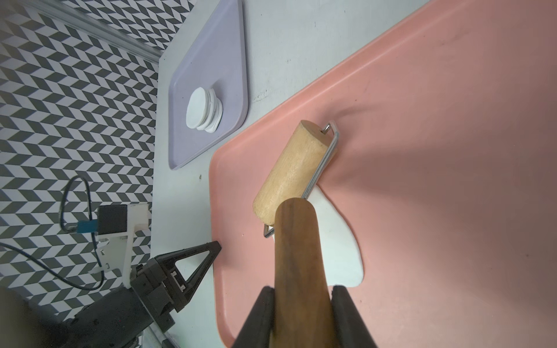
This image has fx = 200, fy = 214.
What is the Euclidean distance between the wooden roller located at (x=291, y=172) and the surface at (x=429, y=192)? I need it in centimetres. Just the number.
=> 10.3
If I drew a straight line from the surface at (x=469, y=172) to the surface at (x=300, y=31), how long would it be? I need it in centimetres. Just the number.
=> 21.4
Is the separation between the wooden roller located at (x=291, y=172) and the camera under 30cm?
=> yes
